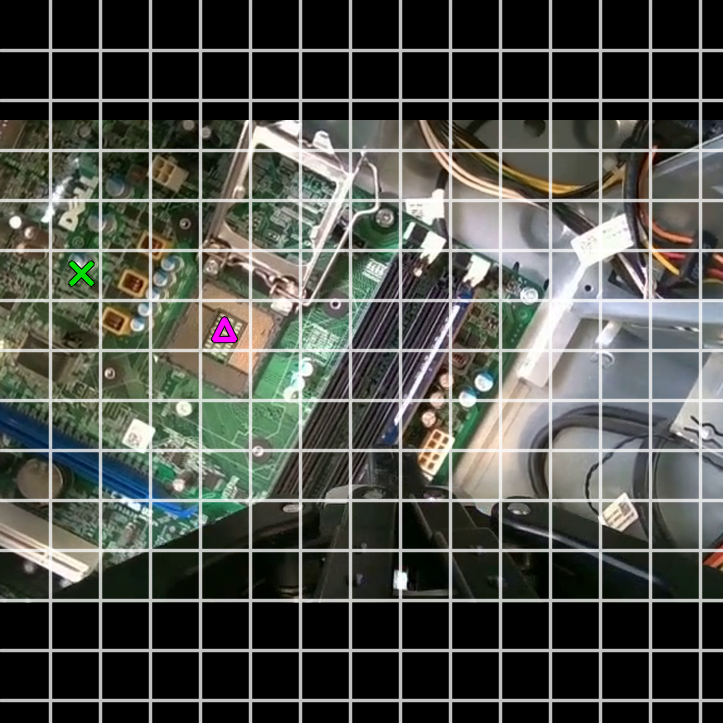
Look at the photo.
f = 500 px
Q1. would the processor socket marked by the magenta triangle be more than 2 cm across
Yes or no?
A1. Yes.

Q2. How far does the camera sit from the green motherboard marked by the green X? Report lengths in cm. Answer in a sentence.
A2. From the lens, the green motherboard marked by the green X is about 22.0 cm away.

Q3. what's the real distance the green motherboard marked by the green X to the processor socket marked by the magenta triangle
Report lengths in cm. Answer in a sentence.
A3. The distance from the green motherboard marked by the green X to the processor socket marked by the magenta triangle is 6.9 cm.

